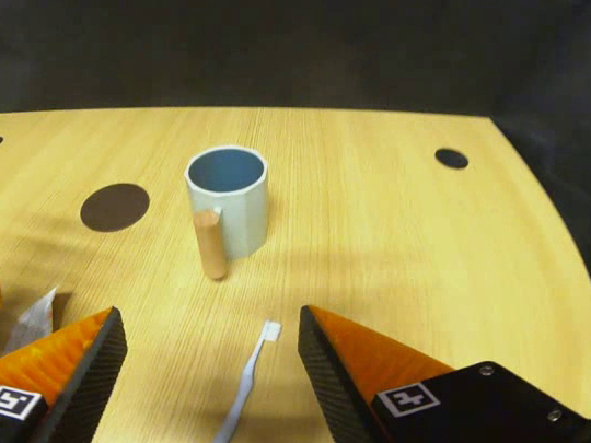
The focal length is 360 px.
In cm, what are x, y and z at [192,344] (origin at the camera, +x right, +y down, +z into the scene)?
(-8.6, 13.1, 29.6)

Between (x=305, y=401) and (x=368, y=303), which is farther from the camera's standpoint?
(x=368, y=303)

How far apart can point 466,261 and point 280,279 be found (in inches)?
8.21

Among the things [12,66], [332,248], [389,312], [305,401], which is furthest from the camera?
[12,66]

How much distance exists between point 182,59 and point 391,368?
0.581m

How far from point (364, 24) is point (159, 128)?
0.393 metres

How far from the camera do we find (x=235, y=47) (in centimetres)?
49.3

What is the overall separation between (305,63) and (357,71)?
0.092 m

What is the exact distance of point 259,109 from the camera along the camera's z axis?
1.882 ft

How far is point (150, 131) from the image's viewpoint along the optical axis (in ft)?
1.709

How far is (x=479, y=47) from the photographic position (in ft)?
1.614

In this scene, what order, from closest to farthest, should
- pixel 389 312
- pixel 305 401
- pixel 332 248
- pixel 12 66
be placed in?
pixel 305 401 → pixel 389 312 → pixel 332 248 → pixel 12 66

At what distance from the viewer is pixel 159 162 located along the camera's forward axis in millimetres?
468

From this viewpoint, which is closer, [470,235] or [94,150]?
[470,235]

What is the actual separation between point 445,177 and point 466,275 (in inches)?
6.72

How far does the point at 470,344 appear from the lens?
0.973 feet

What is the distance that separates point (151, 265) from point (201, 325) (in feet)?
0.323

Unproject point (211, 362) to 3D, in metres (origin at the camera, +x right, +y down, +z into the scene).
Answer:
(-0.065, 0.145, 0.285)

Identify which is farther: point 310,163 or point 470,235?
point 310,163

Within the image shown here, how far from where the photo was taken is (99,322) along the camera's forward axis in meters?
0.126

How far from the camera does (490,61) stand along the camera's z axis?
51.7cm

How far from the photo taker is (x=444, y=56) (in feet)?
1.686

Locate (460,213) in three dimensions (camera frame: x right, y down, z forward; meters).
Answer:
(0.210, -0.002, 0.412)
